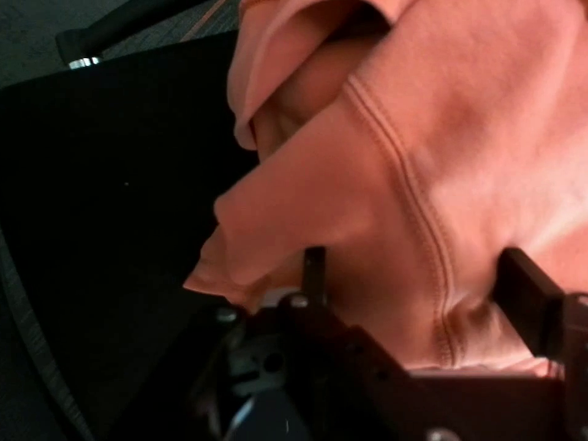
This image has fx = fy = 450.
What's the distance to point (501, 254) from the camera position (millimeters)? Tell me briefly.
155 millimetres or so.

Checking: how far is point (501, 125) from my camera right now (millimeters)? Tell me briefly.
138 millimetres from the camera.

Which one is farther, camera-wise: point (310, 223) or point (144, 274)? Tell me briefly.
That would be point (144, 274).

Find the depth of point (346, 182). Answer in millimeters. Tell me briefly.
Close to 148 millimetres.

